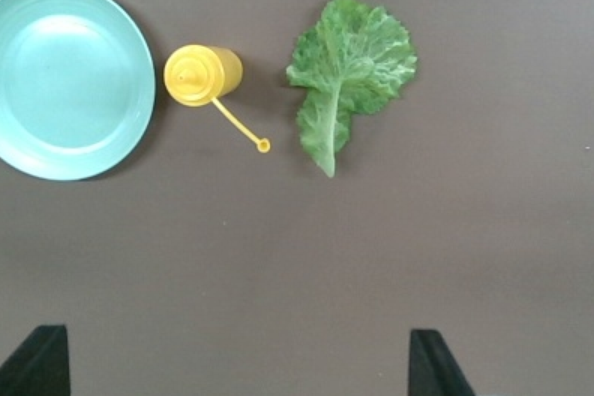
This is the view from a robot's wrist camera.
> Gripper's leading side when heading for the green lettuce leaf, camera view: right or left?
Right.
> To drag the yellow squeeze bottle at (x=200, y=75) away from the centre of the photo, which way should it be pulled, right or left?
Left.
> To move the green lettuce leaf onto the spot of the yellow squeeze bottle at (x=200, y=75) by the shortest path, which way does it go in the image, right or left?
Left.
